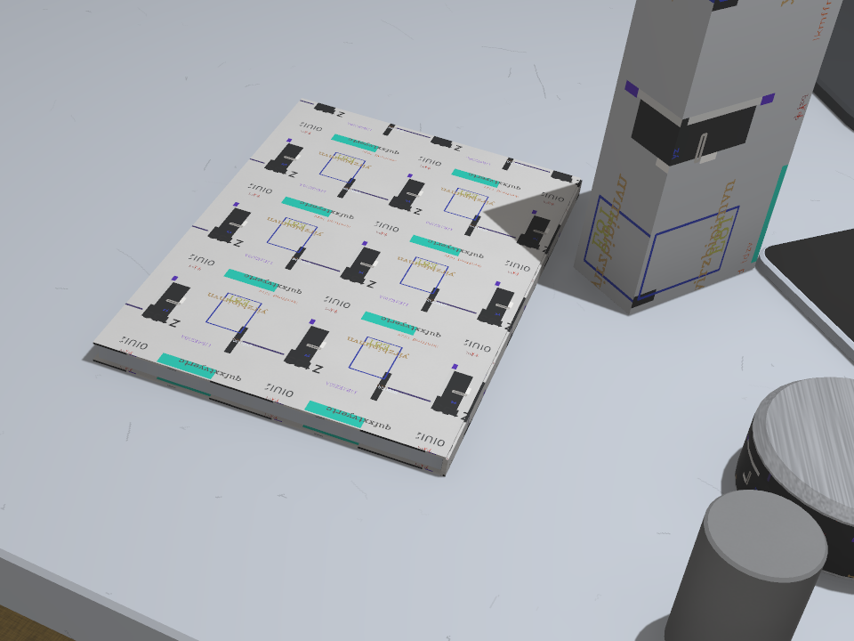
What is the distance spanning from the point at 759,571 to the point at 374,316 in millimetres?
218

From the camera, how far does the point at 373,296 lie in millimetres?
636

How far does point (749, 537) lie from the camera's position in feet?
1.578

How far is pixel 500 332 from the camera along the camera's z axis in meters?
0.628

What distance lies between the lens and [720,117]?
0.617 meters

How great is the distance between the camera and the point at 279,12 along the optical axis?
850 mm

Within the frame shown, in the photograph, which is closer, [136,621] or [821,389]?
[136,621]

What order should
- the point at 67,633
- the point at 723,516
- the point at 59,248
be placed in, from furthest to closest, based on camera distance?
the point at 59,248 > the point at 67,633 > the point at 723,516

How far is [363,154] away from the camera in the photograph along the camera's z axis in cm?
72.4

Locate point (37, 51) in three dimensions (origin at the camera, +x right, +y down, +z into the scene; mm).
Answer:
(-206, -143, 781)

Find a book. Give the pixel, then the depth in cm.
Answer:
[350,284], 64.1 cm

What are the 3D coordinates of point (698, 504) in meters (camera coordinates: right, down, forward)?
(0.106, 0.072, 0.576)

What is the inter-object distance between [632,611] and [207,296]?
0.222 m

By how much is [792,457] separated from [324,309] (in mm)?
203

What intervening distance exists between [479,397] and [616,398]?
6.1 cm

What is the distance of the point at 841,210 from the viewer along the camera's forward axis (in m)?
0.760

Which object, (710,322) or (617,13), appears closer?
(710,322)

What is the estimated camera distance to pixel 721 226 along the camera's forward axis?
668mm
